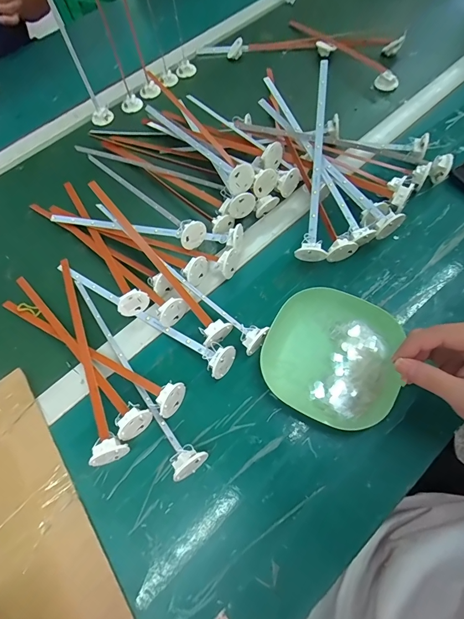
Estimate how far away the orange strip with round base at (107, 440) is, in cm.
40.4
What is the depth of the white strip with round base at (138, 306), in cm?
42.0
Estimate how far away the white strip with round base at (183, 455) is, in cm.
38.7
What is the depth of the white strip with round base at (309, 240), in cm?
44.5
